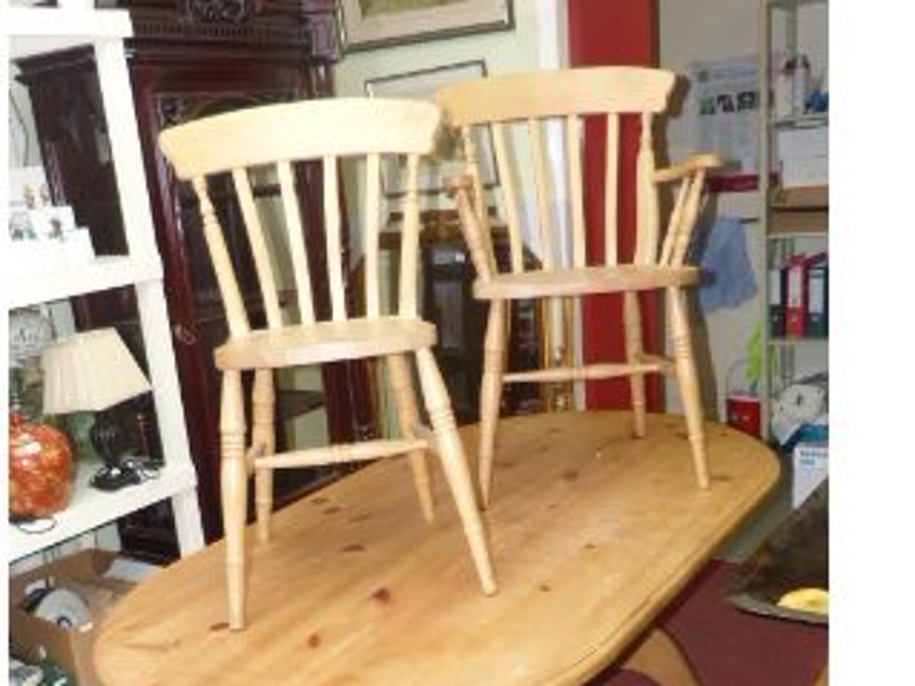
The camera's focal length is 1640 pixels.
spatial distance the cardboard box at (70, 641) to the beech chair at (296, 334) (meters) = 1.2
spatial distance the table lamp at (96, 391) to the oval pine table at (434, 641) (meters) = 1.3
spatial distance the orange ceramic vase at (38, 469) to point (50, 99) (meters) = 1.0
